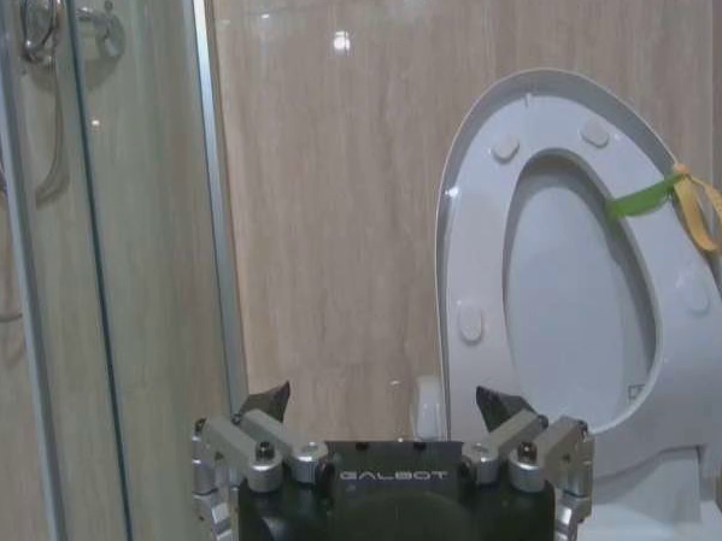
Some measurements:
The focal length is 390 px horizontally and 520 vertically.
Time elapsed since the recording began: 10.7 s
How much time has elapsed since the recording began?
The elapsed time is 10.7 seconds.
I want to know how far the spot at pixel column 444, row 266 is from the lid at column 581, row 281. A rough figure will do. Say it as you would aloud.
Twenty-two centimetres
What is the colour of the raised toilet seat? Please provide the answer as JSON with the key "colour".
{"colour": "white"}
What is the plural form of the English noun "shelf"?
The plural form of "shelf" is "shelves".
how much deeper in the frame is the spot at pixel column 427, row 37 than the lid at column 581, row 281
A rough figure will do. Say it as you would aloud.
Twenty-six centimetres
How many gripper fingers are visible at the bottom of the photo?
Two gripper fingers.
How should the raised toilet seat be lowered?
Slowly and gently, without dropping it.
